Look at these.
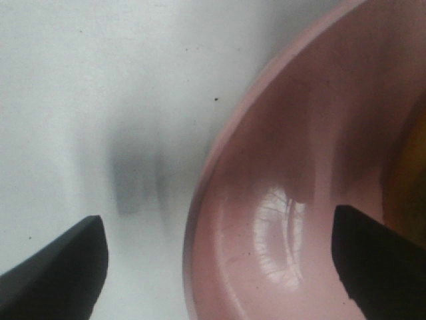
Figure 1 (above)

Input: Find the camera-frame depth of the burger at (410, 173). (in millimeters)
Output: 126 millimeters.
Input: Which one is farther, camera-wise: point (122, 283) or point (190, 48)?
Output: Point (122, 283).
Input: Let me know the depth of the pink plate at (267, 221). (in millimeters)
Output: 137 millimeters.
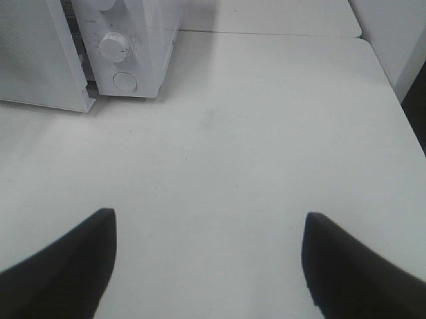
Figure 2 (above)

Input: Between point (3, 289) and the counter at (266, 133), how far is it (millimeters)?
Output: 455 millimeters.
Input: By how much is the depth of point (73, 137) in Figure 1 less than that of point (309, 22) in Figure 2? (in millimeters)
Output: 589 millimeters.
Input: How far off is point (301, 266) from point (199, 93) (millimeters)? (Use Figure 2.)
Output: 316 millimeters.
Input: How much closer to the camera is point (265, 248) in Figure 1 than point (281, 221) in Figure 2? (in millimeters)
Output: 260 millimeters.
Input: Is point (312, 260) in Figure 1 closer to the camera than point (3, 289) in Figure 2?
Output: No.
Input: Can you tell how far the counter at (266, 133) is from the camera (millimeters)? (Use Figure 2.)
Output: 501 millimeters.
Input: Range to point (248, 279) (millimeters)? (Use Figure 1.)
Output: 145 millimeters.
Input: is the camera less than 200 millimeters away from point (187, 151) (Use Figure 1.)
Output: Yes.
